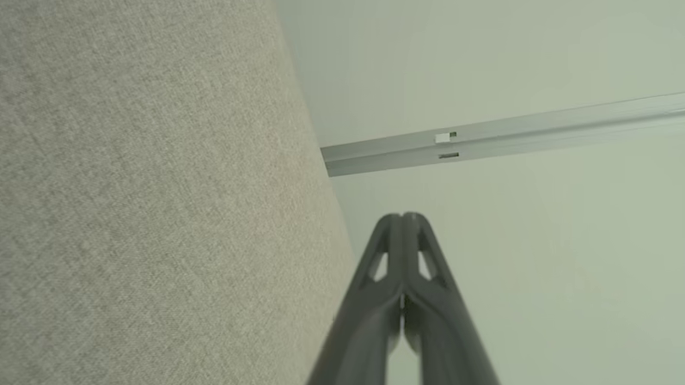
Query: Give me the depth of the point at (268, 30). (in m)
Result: about 0.345 m
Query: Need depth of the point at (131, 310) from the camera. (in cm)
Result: about 18.5 cm
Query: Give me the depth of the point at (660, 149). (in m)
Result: about 0.628 m
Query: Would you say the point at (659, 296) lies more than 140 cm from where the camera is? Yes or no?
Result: no
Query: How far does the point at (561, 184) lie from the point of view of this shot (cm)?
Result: about 70.8 cm
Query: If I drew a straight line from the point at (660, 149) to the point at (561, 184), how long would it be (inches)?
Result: about 6.5 in
